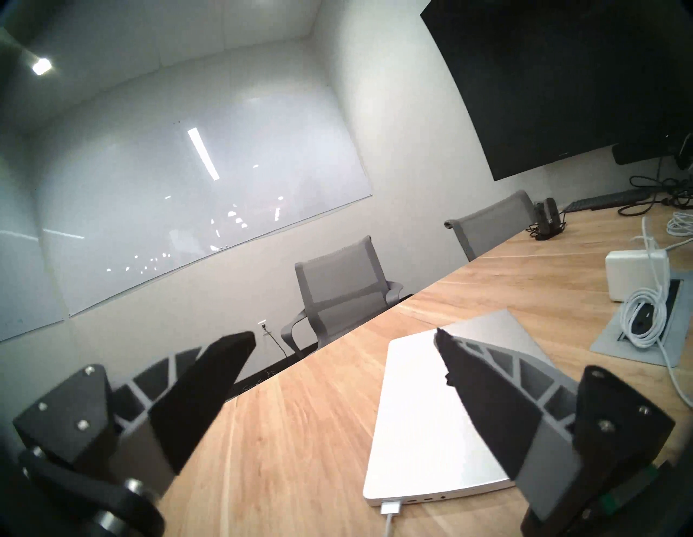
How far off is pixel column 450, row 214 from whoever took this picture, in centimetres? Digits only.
182

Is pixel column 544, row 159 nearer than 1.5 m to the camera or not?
yep

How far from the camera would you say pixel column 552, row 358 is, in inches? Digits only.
12

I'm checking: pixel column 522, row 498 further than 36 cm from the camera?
nope

